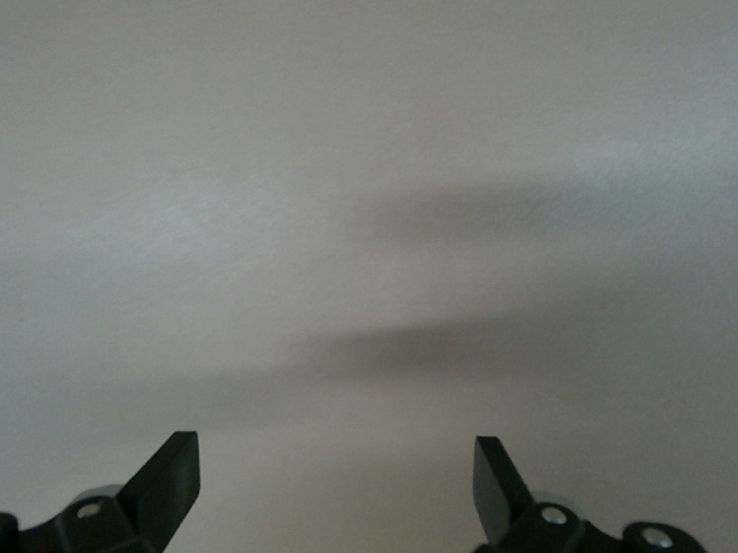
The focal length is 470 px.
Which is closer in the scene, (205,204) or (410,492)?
(205,204)

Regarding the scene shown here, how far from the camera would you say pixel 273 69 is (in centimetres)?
25.9

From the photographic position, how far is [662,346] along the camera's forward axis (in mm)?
278

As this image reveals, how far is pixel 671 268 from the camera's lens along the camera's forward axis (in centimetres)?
27.2

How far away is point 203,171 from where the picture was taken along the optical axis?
265 millimetres

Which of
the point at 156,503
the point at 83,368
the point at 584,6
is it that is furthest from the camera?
the point at 83,368

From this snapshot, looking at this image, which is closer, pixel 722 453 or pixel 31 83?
pixel 31 83

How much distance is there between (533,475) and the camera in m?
0.287

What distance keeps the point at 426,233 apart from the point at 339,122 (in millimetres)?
79

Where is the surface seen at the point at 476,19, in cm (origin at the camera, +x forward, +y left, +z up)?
(25.6, -5.9, 14.1)

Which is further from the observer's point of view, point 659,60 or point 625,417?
point 625,417

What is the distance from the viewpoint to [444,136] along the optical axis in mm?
263

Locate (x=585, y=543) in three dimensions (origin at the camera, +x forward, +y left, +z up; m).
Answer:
(0.099, -0.046, -0.057)

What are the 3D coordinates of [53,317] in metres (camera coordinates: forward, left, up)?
(0.274, 0.187, -0.024)

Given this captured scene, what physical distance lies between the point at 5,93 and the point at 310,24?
17.5 cm

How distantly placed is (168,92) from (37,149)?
82mm

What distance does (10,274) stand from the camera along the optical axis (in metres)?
0.271

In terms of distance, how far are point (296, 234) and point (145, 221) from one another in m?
0.087

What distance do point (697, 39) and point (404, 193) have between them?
0.181 metres

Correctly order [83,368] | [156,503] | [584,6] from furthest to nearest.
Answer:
[83,368], [584,6], [156,503]

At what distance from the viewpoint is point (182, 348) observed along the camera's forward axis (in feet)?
0.908

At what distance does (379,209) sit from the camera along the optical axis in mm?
268

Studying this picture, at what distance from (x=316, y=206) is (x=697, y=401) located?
25.8cm
